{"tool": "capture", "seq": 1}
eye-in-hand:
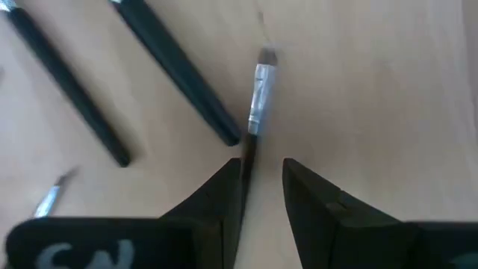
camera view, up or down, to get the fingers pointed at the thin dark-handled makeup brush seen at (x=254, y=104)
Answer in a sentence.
In the gripper's camera frame, the direction toward the thin dark-handled makeup brush seen at (x=254, y=104) is up.
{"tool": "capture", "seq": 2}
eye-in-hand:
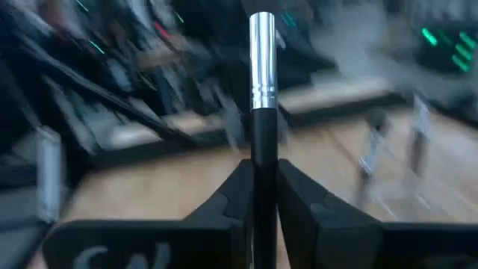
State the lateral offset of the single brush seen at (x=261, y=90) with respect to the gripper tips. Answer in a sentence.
Taken left-right from the claw, the single brush seen at (x=261, y=90) is located 1 millimeter left.
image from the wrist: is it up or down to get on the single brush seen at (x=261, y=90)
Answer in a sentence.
To line up on the single brush seen at (x=261, y=90), the camera view shows the gripper should go up.
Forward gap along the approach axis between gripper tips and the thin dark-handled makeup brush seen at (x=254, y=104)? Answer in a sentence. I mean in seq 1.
Measured along the approach axis, the fingertips are short of the thin dark-handled makeup brush seen at (x=254, y=104) by 9 millimeters.
